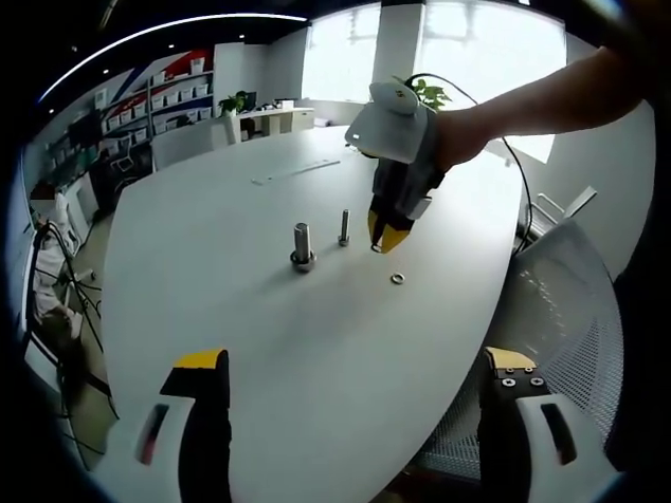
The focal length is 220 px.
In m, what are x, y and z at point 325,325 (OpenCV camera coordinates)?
(-0.012, 0.086, 0.247)

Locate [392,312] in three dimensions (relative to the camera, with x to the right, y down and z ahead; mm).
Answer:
(70, 76, 265)

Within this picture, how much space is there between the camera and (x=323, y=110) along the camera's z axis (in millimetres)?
3450

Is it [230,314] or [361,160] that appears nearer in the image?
[230,314]

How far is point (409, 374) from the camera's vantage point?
0.659 ft

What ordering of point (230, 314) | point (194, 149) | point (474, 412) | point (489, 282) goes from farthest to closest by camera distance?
point (194, 149) → point (489, 282) → point (230, 314) → point (474, 412)

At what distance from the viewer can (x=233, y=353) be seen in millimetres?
210

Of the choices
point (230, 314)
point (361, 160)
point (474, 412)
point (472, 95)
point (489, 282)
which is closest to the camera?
point (474, 412)

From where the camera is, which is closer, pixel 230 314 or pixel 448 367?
pixel 448 367

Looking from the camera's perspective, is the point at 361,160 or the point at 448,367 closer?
the point at 448,367

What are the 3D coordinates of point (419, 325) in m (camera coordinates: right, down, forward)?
(0.102, 0.091, 0.249)

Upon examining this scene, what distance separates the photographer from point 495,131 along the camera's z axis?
170mm

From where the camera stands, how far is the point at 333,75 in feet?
9.65

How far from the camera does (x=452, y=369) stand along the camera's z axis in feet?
0.66

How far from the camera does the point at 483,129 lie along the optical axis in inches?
6.77

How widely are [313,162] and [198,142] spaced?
0.69 metres

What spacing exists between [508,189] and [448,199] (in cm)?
50.6

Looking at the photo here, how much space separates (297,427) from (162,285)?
28.3 cm

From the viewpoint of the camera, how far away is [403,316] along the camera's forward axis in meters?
0.26

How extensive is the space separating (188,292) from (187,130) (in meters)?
1.05

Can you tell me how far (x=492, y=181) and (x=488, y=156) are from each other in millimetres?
831

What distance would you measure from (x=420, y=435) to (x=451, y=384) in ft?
0.23

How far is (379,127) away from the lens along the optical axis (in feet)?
0.57
